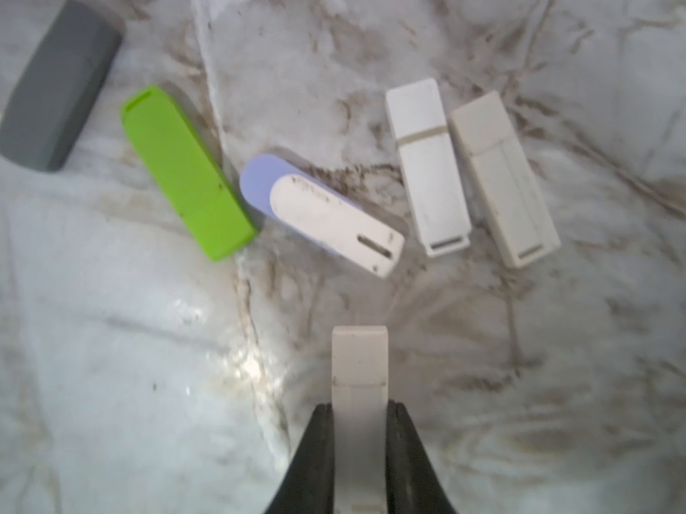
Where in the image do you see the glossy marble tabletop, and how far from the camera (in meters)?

[89, 356], 0.111 metres

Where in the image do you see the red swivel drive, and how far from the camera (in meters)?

Can't see any red swivel drive.

